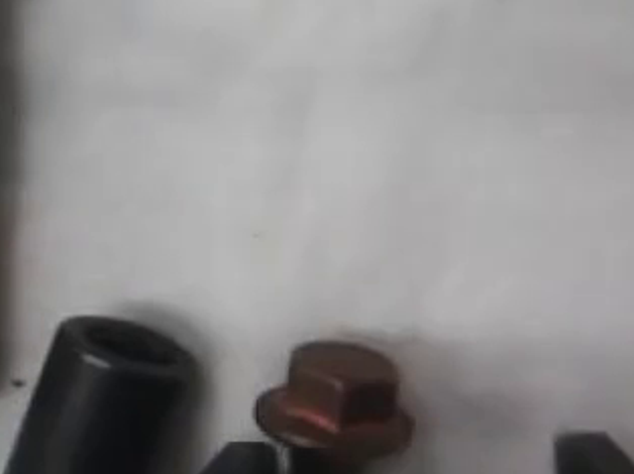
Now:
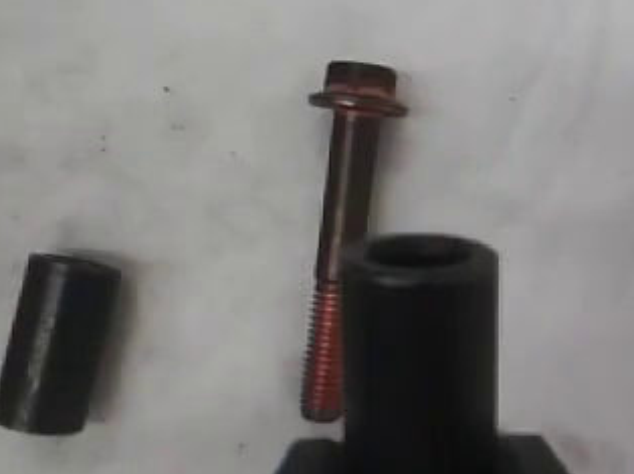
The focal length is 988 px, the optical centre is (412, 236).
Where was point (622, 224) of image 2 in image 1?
[416, 64]
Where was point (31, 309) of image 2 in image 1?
out of view
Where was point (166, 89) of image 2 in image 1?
out of view
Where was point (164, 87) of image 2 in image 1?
out of view
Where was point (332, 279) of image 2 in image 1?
out of view
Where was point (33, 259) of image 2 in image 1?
out of view
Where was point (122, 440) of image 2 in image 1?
out of view
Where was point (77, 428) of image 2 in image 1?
out of view
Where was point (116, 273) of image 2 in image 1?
out of view
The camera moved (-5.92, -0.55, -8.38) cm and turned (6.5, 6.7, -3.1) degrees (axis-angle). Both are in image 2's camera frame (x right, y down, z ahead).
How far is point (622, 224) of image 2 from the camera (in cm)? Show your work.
Same point in image 1: (416, 64)
Lens distortion: small
With the camera's turn undone = (416, 64) rotated by (-6.5, -6.7, 3.1) degrees = (307, 174)
Parallax in x = 307 − 622 = -315 px
Pixels from centre = 307 − 412 = -105 px
Depth = (focal length × move right − pixels from centre × move ahead) ÷ parallax = (988 × (-5.92) − (-105) × (-8.38)) ÷ (-315) = (-5848.96 − 879.9) ÷ (-315) = -6728.86 ÷ (-315) = 21.4 cm
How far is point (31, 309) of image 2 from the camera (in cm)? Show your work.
Same point in image 1: out of view, so can't triangulate
Depth ≈ 19.3 cm
